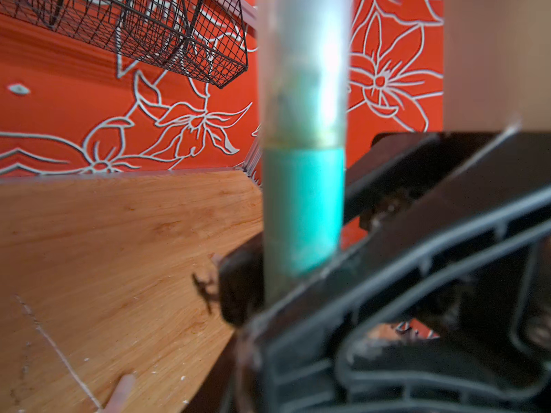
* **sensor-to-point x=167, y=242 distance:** 46.0cm
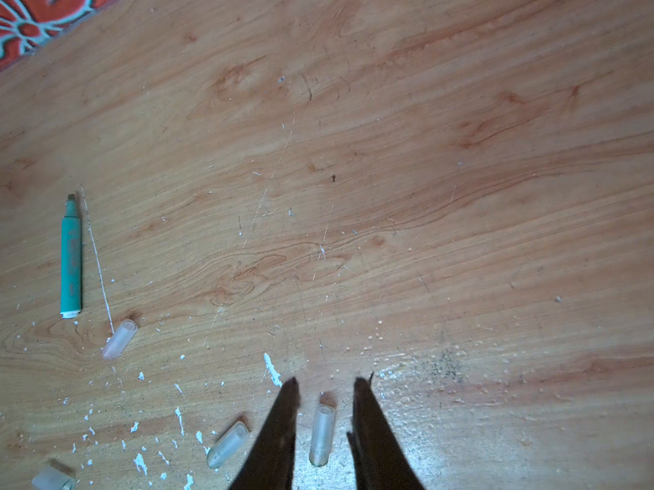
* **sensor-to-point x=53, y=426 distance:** 29.1cm
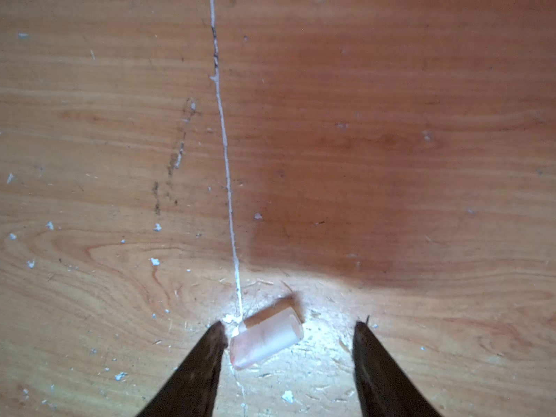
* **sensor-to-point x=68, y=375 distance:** 15.5cm
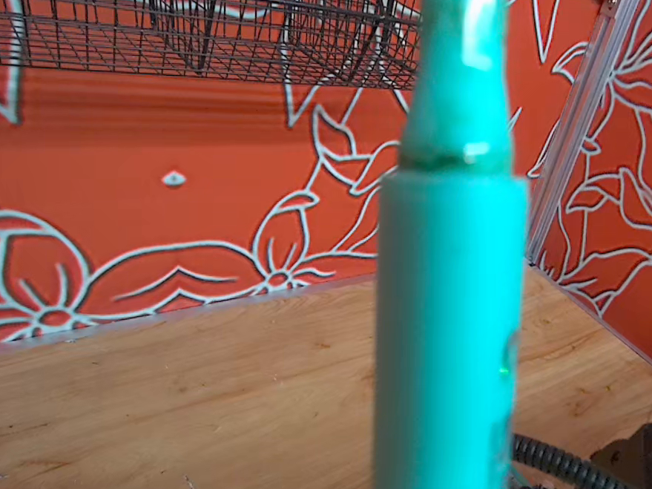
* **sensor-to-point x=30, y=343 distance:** 52.5cm
